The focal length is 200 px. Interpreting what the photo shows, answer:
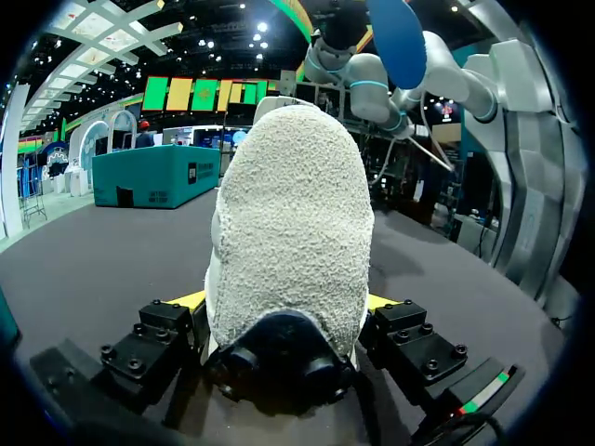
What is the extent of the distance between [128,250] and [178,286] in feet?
0.39

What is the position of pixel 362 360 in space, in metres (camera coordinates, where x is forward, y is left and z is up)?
(0.094, -0.044, -0.085)

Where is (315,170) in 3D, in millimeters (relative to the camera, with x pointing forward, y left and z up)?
(66, -8, 18)

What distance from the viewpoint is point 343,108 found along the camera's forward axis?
6.851 ft

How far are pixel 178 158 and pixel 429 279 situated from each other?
496mm

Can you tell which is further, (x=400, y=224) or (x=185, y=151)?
(x=400, y=224)

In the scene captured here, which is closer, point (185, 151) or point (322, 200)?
point (322, 200)

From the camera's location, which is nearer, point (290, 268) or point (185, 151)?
point (290, 268)

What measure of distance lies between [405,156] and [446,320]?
9.757 ft

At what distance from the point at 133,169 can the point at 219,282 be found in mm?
452

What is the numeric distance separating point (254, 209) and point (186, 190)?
0.44 meters

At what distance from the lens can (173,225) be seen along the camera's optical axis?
291mm

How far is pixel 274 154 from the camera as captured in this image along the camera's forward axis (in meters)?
0.07

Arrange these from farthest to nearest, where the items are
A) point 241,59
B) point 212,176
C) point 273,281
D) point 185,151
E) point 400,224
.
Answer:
1. point 241,59
2. point 212,176
3. point 400,224
4. point 185,151
5. point 273,281

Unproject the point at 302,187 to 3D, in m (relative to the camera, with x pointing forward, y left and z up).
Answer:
(0.065, -0.004, 0.012)

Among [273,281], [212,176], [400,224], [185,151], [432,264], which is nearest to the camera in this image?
[273,281]

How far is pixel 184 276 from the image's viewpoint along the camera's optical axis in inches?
6.59

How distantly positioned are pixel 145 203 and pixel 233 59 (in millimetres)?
5893

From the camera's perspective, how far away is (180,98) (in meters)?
3.98

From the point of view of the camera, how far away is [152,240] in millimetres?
228

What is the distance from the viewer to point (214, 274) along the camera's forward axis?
0.225ft

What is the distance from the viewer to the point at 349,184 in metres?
0.07

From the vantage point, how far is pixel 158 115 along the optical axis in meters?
3.96
